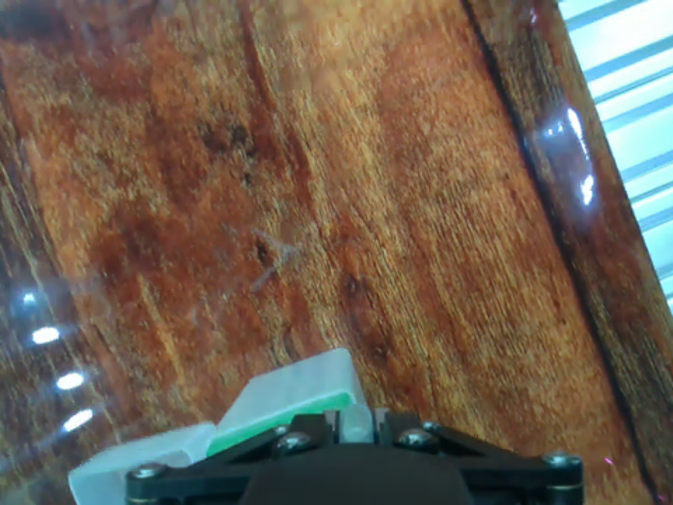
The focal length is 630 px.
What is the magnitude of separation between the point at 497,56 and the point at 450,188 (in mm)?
103

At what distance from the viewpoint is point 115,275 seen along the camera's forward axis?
481 millimetres

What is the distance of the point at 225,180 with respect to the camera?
0.473 m

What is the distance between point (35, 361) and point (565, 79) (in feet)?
1.465

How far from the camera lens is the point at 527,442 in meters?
0.484

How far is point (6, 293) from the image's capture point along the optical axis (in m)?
0.483

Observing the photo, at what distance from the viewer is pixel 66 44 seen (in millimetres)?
468

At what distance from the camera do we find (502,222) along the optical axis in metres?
0.472

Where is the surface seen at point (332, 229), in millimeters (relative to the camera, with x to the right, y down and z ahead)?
(-3, -17, 475)

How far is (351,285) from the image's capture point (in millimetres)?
478

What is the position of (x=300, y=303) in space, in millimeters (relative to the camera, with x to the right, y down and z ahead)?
(-27, 39, 480)

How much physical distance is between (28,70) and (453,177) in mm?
319

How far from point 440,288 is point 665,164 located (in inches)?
7.61

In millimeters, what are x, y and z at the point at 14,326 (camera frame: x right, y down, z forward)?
(-238, 54, 485)

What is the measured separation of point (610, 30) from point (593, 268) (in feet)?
0.583

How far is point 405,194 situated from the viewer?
472 millimetres

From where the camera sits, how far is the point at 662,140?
467 millimetres

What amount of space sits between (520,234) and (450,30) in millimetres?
161
